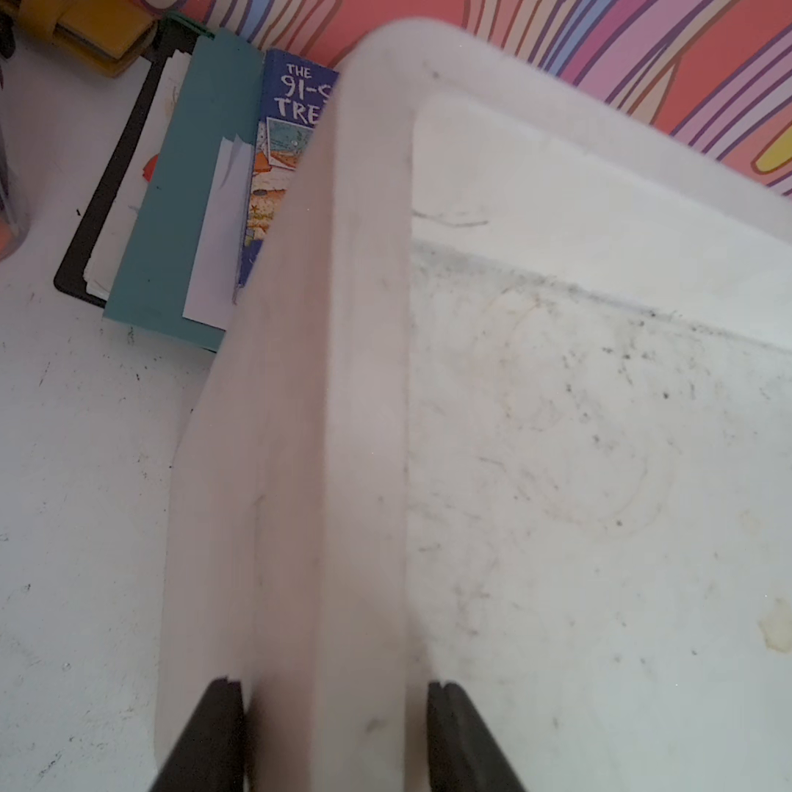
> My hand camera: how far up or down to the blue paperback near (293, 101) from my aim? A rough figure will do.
Up: 129 mm.
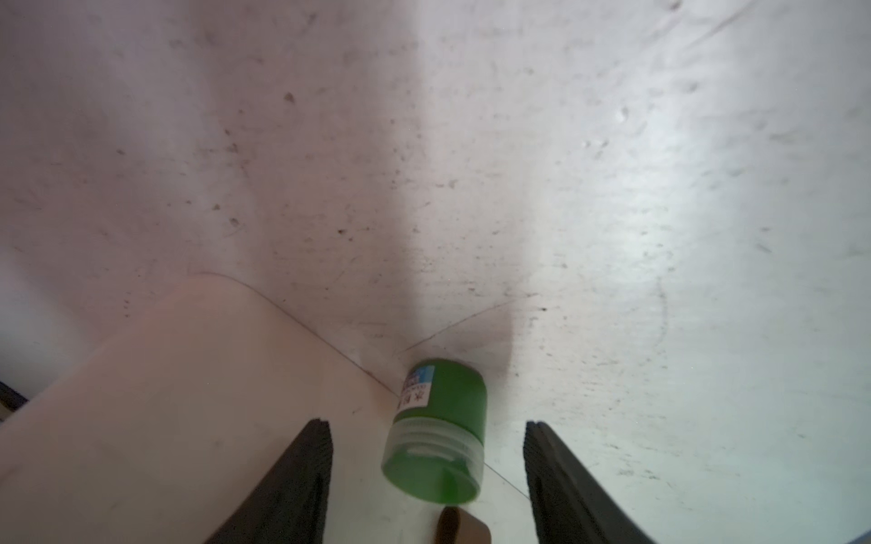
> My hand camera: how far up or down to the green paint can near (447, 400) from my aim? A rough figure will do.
Up: 6 mm.
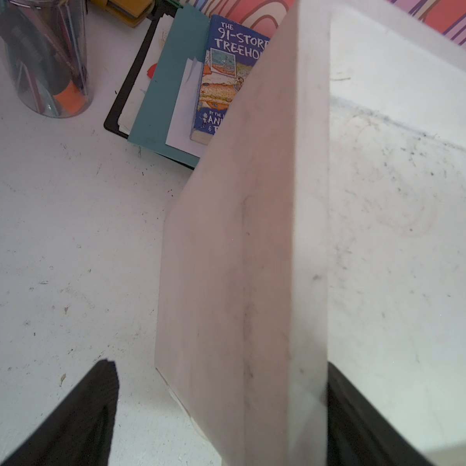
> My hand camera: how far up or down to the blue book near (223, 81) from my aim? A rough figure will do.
Up: 96 mm.
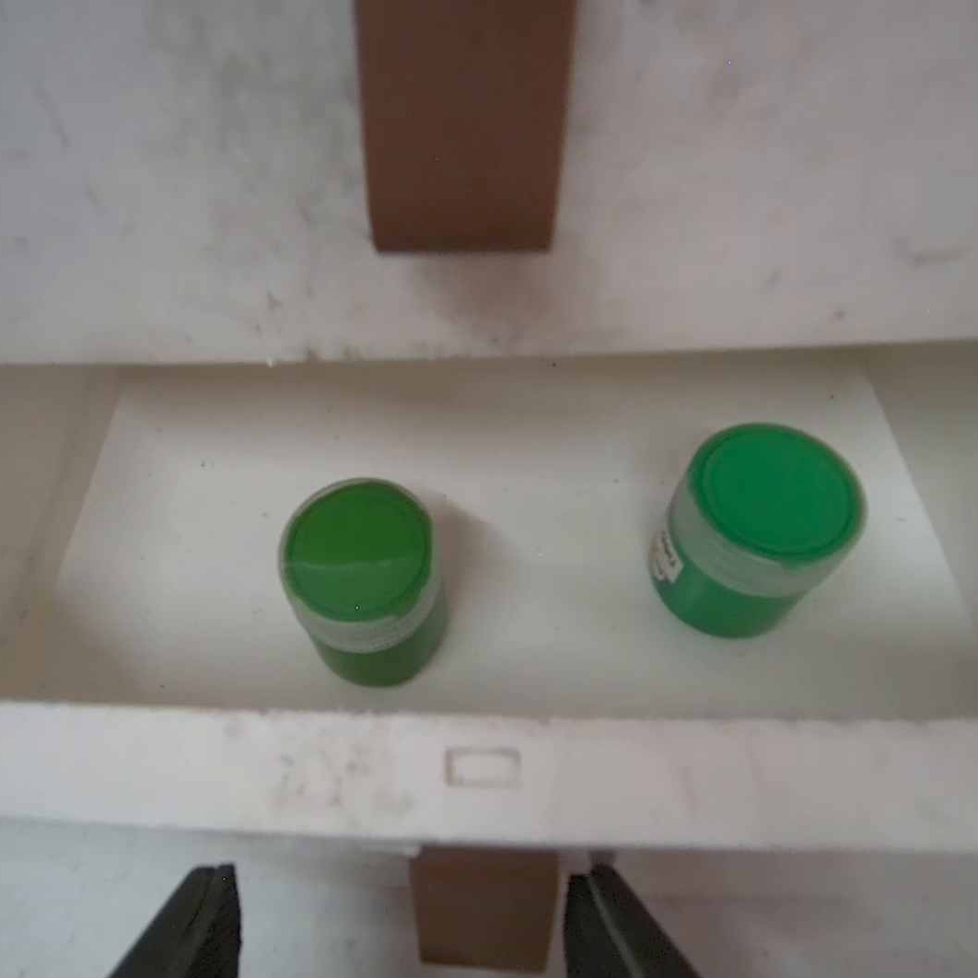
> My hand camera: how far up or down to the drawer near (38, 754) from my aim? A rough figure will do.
Up: 28 mm.
